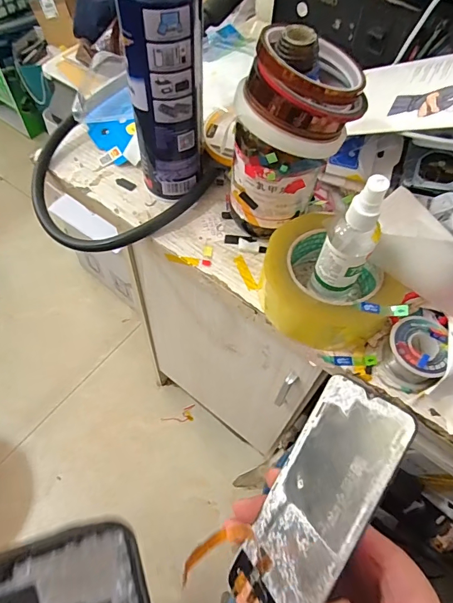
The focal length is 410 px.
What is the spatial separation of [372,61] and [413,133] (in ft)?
0.518

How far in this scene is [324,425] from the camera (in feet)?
0.870

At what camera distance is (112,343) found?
1.157 meters

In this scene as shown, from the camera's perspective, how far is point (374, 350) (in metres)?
0.364

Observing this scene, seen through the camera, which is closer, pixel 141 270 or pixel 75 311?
pixel 141 270

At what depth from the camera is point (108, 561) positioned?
120 millimetres

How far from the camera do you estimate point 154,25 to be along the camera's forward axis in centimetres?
30.3

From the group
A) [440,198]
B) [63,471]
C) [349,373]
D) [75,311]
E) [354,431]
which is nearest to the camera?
[354,431]

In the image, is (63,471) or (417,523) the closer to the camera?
(417,523)

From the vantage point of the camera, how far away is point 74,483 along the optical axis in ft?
3.148

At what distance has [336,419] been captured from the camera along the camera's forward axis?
10.20 inches

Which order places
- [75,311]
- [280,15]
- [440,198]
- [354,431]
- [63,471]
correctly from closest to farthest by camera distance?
[354,431] → [440,198] → [280,15] → [63,471] → [75,311]

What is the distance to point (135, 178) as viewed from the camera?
46.6cm

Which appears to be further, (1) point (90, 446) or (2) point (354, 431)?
(1) point (90, 446)

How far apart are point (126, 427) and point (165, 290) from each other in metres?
0.517

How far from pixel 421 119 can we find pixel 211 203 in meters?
0.214

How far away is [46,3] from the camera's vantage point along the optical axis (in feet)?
3.901

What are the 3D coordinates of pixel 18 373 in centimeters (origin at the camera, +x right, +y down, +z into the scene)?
(-55.7, 19.3, 111.1)

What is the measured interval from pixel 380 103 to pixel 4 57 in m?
1.474

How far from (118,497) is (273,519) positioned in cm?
78.3

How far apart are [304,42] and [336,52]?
2.47 inches

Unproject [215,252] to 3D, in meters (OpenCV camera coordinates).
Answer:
(-0.011, -0.049, 0.417)

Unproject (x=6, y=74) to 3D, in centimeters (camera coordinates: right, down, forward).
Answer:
(-76.8, -79.3, 144.7)
